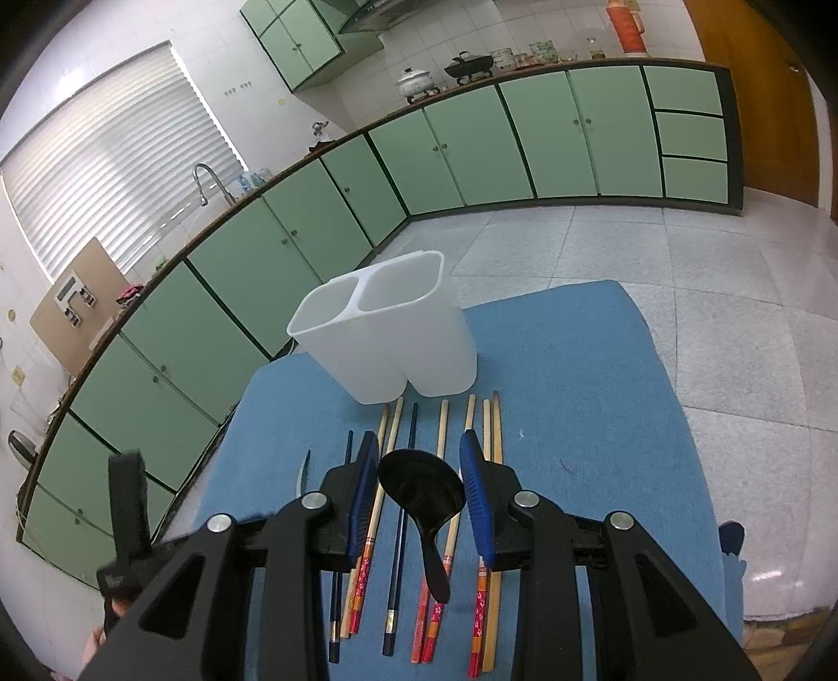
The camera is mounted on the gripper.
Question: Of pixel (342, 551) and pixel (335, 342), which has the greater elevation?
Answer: Pixel (342, 551).

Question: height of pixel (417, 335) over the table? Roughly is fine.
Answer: 9 cm.

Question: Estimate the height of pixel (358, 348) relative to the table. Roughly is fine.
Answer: 9 cm.

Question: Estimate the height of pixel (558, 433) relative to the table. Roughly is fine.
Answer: 0 cm.

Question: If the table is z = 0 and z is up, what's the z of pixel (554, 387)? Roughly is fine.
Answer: 0 cm.

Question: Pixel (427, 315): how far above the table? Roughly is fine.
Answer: 11 cm.

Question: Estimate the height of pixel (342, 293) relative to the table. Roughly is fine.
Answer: 11 cm.

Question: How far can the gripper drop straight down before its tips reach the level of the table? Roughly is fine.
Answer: 13 cm.

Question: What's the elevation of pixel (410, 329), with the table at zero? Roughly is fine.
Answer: 10 cm.

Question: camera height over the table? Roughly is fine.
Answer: 24 cm.

